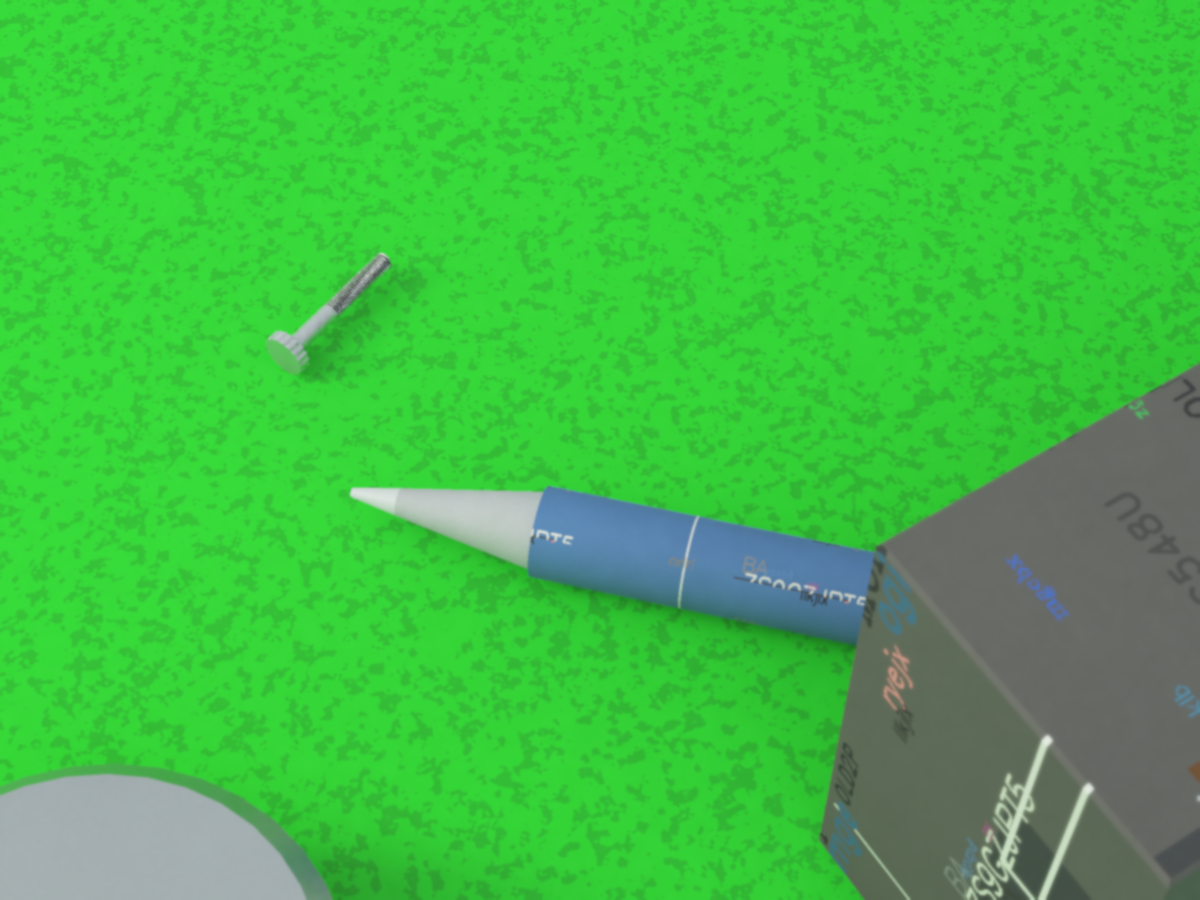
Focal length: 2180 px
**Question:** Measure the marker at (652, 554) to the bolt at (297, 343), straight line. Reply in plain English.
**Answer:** Close to 3.6 inches.

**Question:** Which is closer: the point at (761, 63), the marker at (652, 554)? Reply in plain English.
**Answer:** The nearer one is the marker at (652, 554).

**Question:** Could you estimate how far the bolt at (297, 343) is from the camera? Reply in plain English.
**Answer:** Roughly 17.4 inches from the viewpoint.

